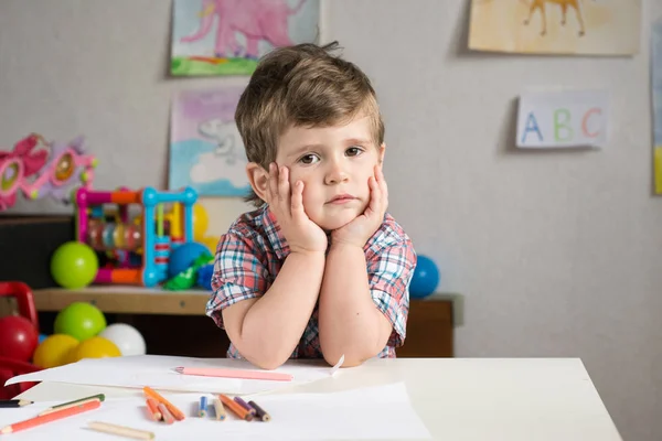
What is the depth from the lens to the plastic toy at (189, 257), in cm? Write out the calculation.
Edges: (167, 274), (209, 250)
True size across the view: about 13.7 cm
Apparent size = sqrt((209 - 167)^2 + (274 - 250)^2) = 48 px
Focal length: about 800 px
Depth = focal length * true size / apparent size = 800 * 13.7 / 48 = 228.3 cm
